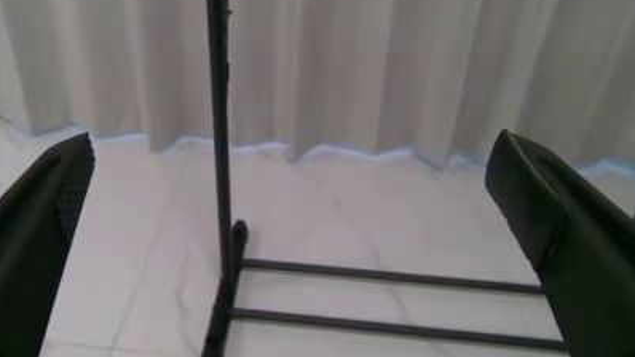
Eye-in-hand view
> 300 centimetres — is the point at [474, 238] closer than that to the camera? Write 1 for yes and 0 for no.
1
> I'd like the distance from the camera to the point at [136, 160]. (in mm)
1451
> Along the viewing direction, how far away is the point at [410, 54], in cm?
142.9
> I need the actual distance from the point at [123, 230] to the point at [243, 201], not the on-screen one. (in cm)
31.5
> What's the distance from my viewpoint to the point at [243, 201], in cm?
135.3
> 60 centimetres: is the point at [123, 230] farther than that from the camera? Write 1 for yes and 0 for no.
1
